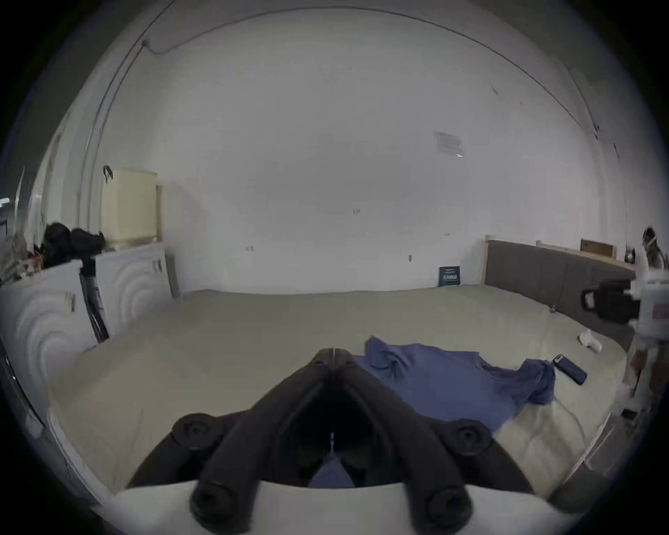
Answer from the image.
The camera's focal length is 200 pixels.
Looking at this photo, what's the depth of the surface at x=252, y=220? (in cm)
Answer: 108.8 cm.
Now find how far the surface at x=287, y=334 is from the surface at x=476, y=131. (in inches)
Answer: 71.5 in.
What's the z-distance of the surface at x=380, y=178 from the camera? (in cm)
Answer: 107.6 cm.
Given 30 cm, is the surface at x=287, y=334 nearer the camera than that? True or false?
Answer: False.
